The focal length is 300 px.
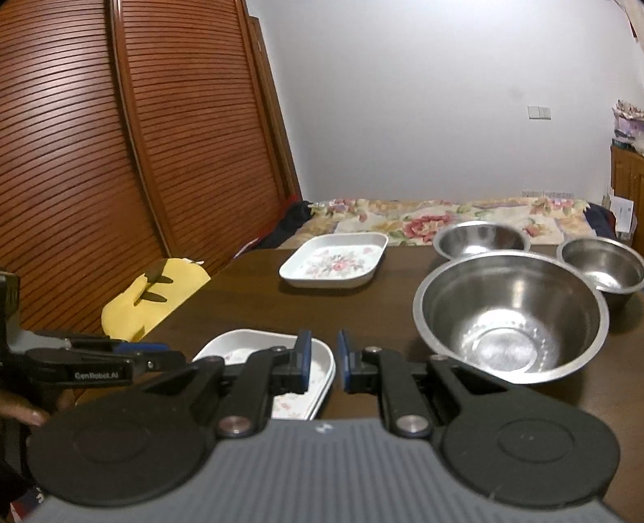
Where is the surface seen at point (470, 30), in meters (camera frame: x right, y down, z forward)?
(0.952, -1.505, 1.351)

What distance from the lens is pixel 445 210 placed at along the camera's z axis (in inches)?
49.75

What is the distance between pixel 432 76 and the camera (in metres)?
1.632

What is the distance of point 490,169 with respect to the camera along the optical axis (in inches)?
69.00

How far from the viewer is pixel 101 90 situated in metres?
0.623

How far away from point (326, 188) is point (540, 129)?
5.549 feet

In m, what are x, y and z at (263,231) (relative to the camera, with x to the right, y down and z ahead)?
(-0.260, -0.136, 1.338)

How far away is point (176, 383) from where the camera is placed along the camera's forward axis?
0.076 metres

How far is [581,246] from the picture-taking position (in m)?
0.269

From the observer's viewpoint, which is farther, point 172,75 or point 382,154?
point 382,154

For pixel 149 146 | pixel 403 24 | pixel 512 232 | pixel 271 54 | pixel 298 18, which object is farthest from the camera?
pixel 271 54

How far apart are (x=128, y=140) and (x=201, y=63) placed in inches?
17.80

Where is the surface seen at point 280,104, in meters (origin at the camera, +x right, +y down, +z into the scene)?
(-0.340, -1.264, 2.194)

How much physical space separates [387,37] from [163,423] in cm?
225.9

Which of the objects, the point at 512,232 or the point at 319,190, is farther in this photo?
the point at 319,190

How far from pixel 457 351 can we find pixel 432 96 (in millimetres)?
1976

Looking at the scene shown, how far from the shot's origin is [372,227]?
1.279 meters

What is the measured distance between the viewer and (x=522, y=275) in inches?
9.85

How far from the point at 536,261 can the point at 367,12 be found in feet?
7.196

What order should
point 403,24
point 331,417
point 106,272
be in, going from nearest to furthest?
point 331,417 < point 106,272 < point 403,24

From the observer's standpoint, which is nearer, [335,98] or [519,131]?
[519,131]

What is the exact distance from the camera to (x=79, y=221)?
0.632 metres

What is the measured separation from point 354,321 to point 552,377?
0.722ft
